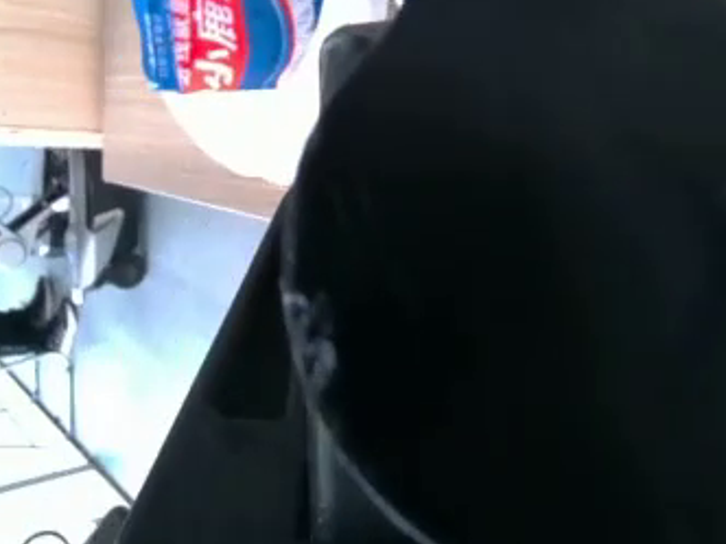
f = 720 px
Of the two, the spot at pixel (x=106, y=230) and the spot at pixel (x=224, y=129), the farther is the spot at pixel (x=106, y=230).
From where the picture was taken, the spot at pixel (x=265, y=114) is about 56 cm away.
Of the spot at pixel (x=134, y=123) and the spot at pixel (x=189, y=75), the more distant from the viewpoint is the spot at pixel (x=134, y=123).
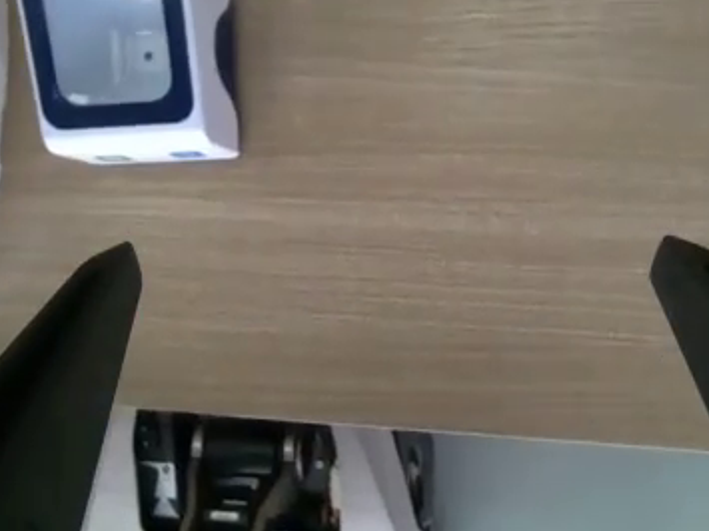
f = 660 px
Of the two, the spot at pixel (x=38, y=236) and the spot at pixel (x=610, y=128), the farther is the spot at pixel (x=38, y=236).
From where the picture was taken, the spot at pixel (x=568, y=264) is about 35 cm away.
